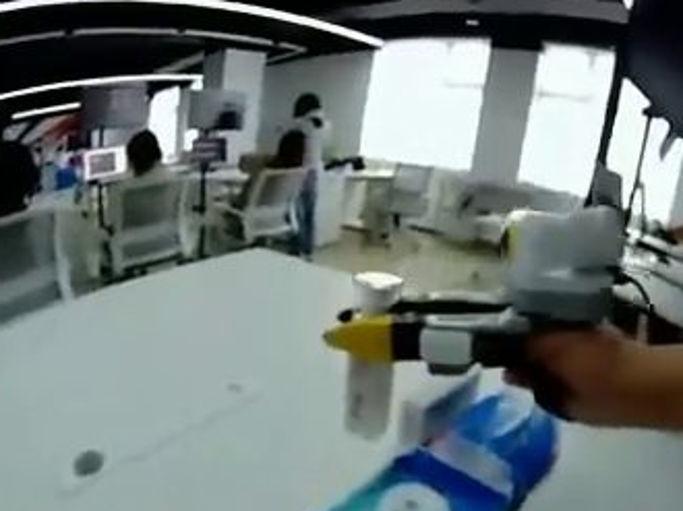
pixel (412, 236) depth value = 497 centimeters
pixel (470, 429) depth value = 39 centimeters
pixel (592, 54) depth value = 404 centimeters
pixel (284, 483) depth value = 38 centimeters
